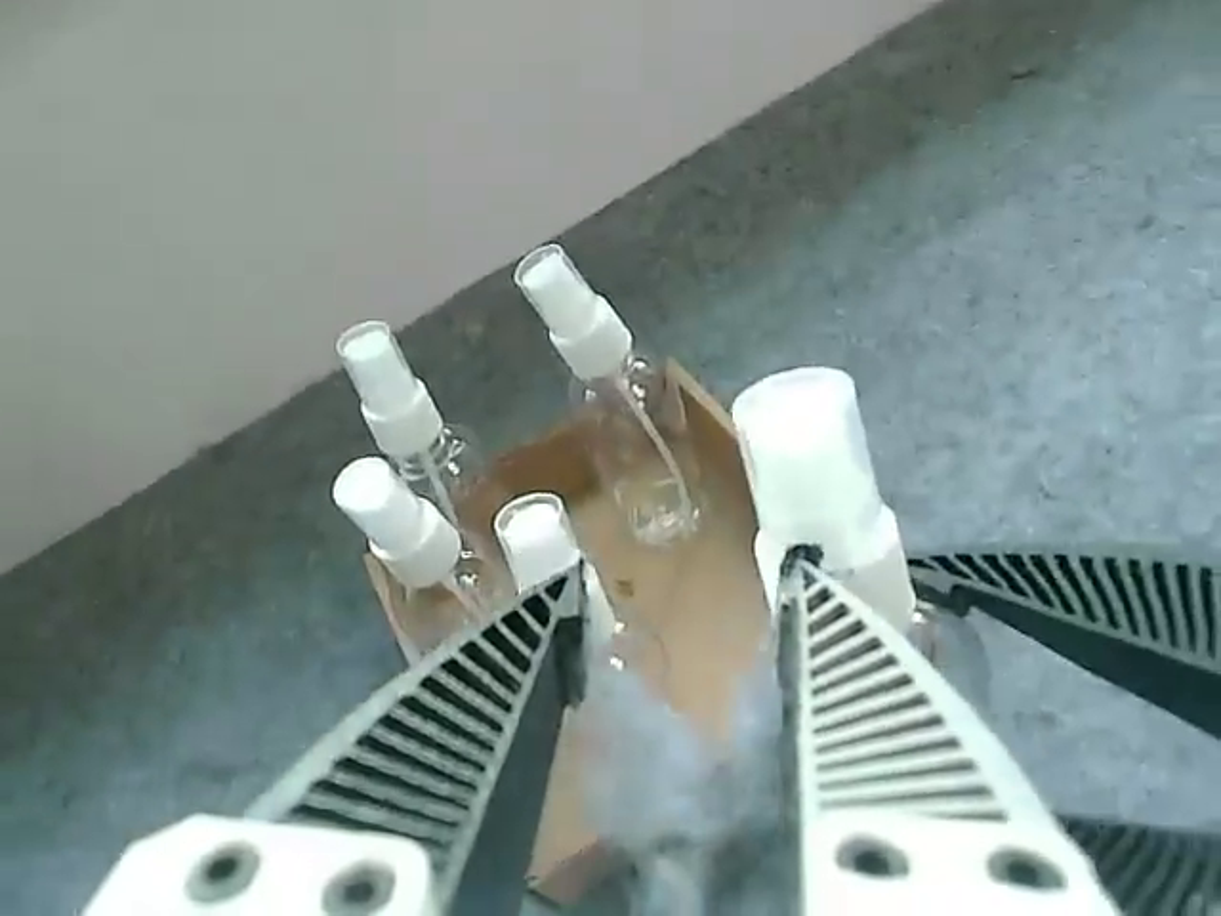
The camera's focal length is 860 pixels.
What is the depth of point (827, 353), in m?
0.405
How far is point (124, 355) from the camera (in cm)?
42.4
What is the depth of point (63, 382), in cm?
41.7
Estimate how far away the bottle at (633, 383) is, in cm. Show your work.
Actual size ≈ 3.5 cm
Opposite edges: (578, 406), (663, 371)
Size in pixels = √((663 - 578)² + (406 - 371)²) = 92 px
Depth = focal length · actual size / size in pixels = 860 · 3.5 / 92 = 32.7 cm
